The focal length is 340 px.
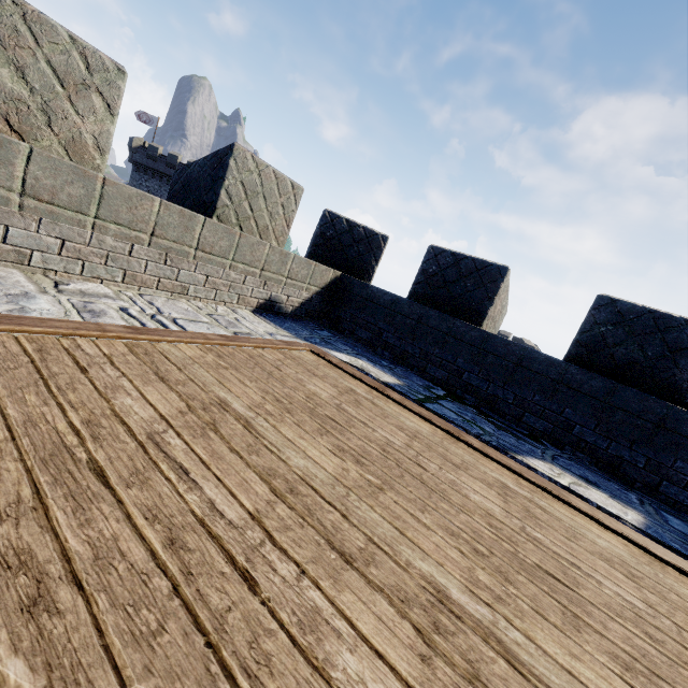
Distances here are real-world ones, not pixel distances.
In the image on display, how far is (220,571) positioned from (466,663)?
33.2 inches

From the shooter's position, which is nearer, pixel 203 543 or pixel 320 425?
pixel 203 543

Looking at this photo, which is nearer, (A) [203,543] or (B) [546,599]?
(A) [203,543]

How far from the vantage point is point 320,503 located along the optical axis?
5.19 feet

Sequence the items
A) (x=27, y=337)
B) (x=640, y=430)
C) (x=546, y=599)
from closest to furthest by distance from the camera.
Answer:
(x=546, y=599) < (x=27, y=337) < (x=640, y=430)

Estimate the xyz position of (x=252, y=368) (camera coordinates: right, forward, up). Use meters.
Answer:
(-0.77, 2.90, -0.20)

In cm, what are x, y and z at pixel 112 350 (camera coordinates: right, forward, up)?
(-150, 223, -5)

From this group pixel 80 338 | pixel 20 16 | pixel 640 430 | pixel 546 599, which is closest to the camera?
pixel 546 599

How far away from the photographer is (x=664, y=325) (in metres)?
4.09

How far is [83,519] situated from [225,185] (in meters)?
4.21

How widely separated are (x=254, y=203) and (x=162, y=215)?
1405 millimetres

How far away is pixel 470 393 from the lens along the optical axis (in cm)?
501

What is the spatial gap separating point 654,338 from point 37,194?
6.53 metres

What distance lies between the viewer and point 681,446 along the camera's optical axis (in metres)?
3.75

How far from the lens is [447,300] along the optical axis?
5.52 m

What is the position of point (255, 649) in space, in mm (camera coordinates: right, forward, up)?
(-236, 917, -815)

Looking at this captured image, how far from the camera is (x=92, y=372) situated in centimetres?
190

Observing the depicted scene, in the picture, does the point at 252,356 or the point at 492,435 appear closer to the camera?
the point at 252,356

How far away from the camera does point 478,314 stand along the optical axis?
525cm

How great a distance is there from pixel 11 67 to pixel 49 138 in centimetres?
48

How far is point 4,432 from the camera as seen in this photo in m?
1.28

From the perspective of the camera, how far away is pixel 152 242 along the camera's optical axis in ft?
12.2

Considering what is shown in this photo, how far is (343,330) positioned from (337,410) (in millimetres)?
3653
